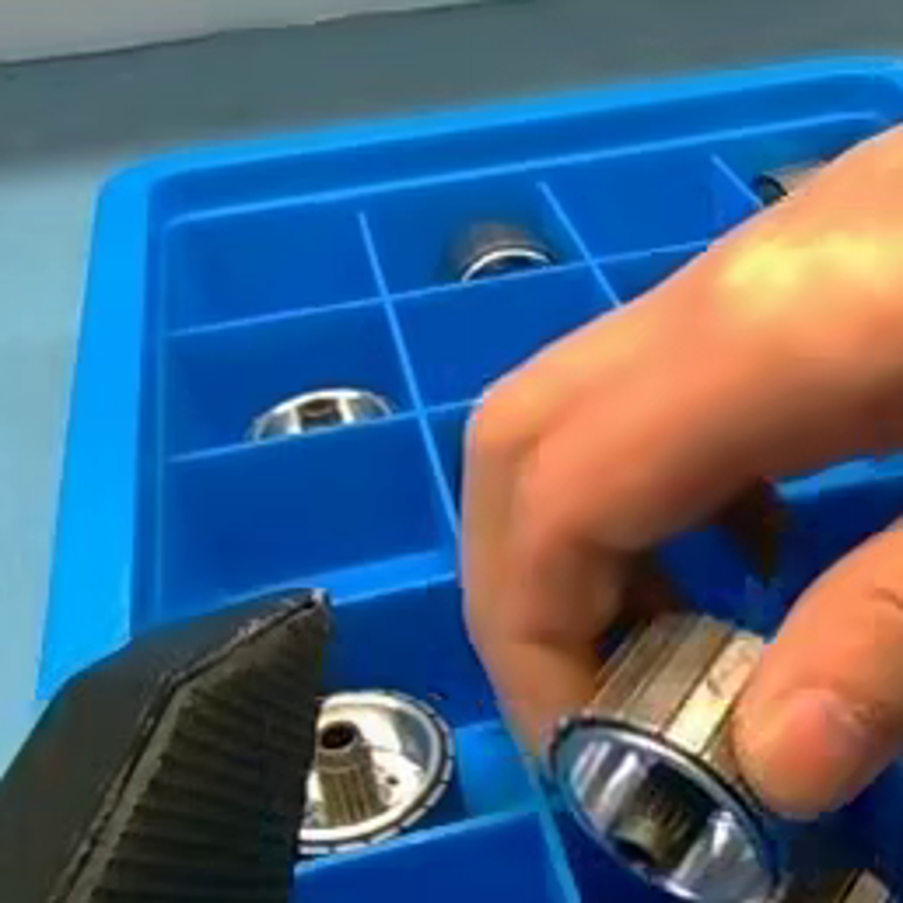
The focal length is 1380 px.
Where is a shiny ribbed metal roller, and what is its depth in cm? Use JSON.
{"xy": [645, 771], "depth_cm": 17.7}
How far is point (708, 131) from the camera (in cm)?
38.9
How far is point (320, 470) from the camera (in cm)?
27.5
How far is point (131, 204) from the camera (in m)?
0.33
